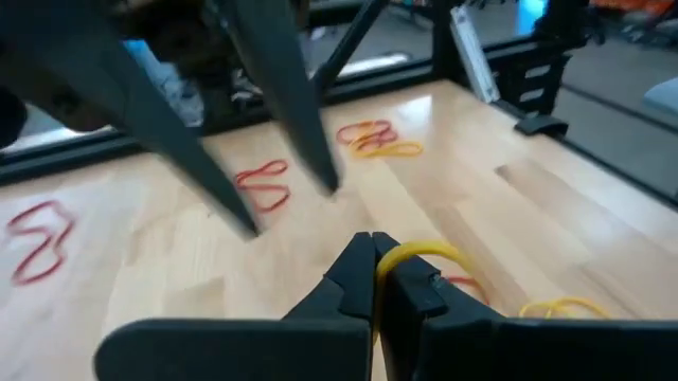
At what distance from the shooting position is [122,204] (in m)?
0.39

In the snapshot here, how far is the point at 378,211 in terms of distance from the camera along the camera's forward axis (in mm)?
330

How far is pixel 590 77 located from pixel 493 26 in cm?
113.5

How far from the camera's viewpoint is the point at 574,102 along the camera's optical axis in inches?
82.57

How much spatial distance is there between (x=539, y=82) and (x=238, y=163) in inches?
21.25

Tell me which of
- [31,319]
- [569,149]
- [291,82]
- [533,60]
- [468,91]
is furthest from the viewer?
[533,60]

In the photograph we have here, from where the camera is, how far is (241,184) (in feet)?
1.29

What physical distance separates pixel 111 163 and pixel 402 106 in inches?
16.53

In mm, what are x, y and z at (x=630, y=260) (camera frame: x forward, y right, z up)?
(249, 212, -49)

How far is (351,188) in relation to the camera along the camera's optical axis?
1.191 feet

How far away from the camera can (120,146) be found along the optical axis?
482 millimetres

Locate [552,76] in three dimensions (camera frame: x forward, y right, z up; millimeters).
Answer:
(609, 377, 210)

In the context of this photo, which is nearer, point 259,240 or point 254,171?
point 259,240

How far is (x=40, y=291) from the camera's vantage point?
0.986ft

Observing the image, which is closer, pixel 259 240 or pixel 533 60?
pixel 259 240

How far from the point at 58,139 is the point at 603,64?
10.480ft

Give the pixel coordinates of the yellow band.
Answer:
(423,248)

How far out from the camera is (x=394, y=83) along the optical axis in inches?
21.50
